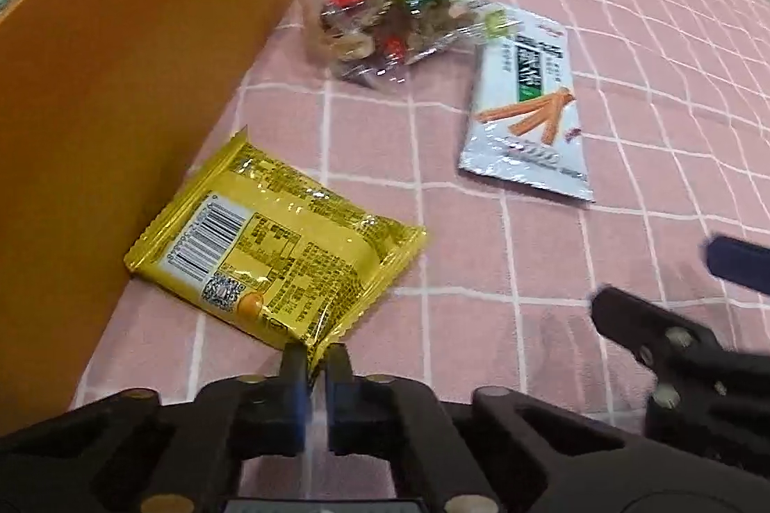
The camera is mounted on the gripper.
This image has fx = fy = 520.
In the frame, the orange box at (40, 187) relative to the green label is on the left.
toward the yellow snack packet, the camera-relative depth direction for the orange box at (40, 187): farther
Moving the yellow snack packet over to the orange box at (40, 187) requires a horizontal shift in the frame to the left.
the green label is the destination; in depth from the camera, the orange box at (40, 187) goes farther
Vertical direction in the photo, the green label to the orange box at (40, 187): down.
